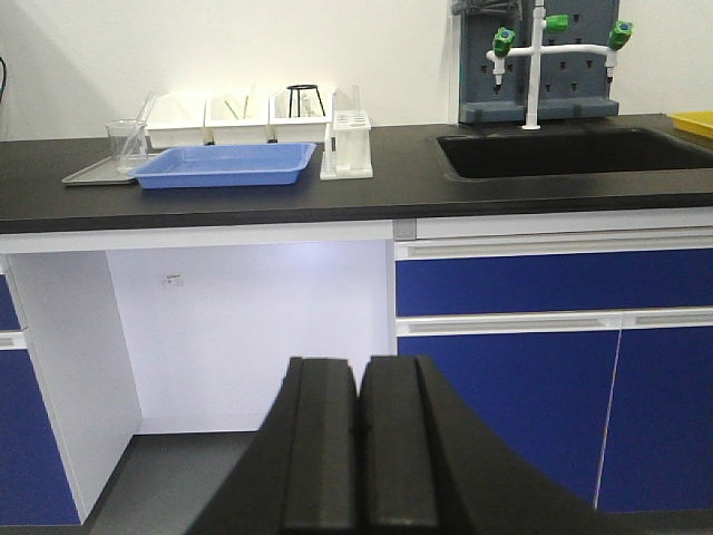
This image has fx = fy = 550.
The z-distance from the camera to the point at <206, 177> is 39.0 inches.
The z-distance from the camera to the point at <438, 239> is 35.4 inches.
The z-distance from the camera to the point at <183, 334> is 54.4 inches.
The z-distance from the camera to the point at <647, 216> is 34.2 inches.
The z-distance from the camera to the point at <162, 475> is 54.3 inches.
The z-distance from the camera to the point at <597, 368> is 38.4 inches.
